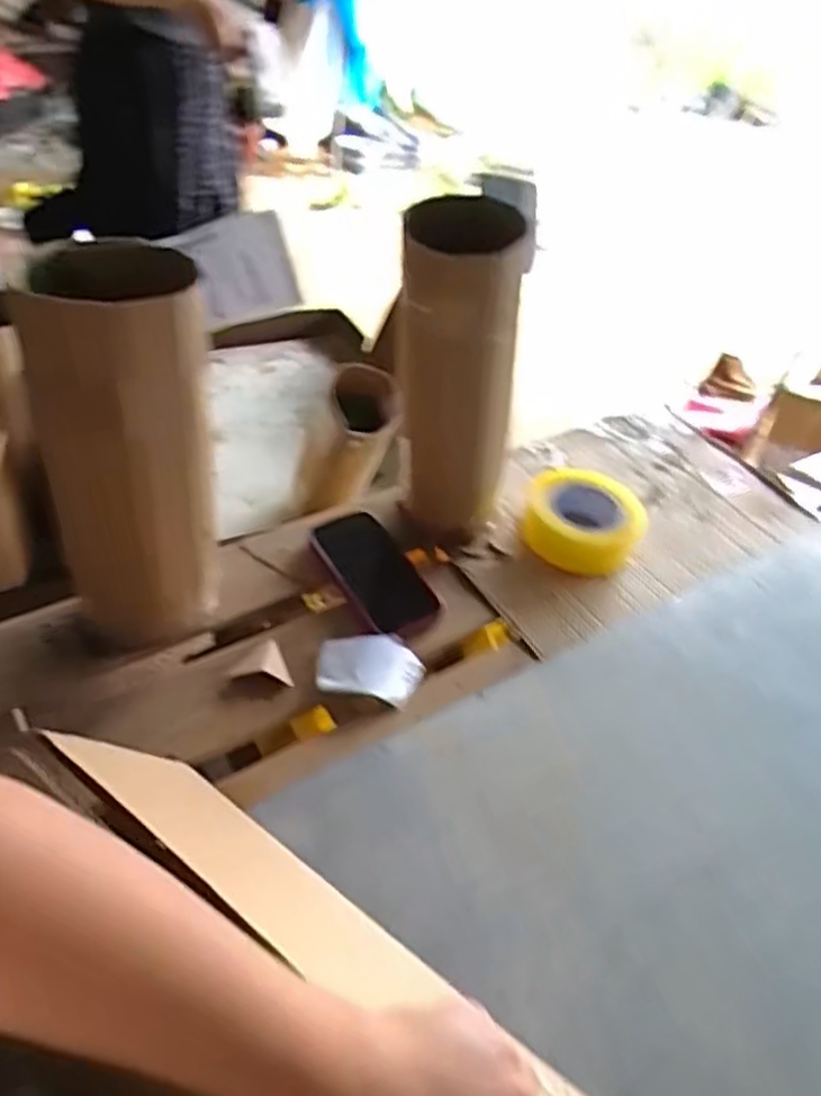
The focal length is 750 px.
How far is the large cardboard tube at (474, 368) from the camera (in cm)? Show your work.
Edges: (469, 196), (454, 544)
True size ≈ 33.8 cm
Size in pixels = √((469 − 454)² + (544 − 196)²) = 348 px
Distance = focal length × true size ÷ size in pixels = 750 × 33.8 ÷ 348 = 72.8 cm
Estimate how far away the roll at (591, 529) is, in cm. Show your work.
Edges: (518, 522), (648, 522)
True size ≈ 14.5 cm
Size in pixels = 648 − 518 = 130 px
Distance = focal length × true size ÷ size in pixels = 750 × 14.5 ÷ 130 = 83.7 cm
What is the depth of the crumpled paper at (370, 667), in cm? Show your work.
Edges: (317, 656), (422, 678)
True size ≈ 9.8 cm
Size in pixels = √((422 − 317)² + (678 − 656)²) = 107 px
Distance = focal length × true size ÷ size in pixels = 750 × 9.8 ÷ 107 = 68.7 cm
